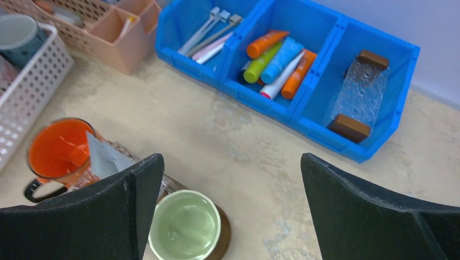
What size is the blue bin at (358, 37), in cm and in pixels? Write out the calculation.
True size ≈ 24.9 cm
Opposite edges: (331, 149), (381, 32)
Size in pixels = √((381 - 331)² + (149 - 32)²) = 127 px
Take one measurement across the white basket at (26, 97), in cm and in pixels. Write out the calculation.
True size ≈ 7.3 cm
Opposite edges: (7, 89), (43, 107)
Size in pixels = √((43 - 7)² + (107 - 89)²) = 40 px
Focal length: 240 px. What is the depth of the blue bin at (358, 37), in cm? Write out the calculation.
Distance from the camera = focal length · true size / size in pixels = 240 · 24.9 / 127 = 47.1 cm
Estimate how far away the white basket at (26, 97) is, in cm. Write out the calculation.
Distance from the camera = focal length · true size / size in pixels = 240 · 7.3 / 40 = 43.8 cm
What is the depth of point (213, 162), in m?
0.438
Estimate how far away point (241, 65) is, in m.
0.479
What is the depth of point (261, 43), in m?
0.465
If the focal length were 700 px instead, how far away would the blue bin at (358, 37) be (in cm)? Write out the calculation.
Distance from the camera = focal length · true size / size in pixels = 700 · 24.9 / 127 = 137.2 cm
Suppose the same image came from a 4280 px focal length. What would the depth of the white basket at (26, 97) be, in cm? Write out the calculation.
Distance from the camera = focal length · true size / size in pixels = 4280 · 7.3 / 40 = 781.1 cm
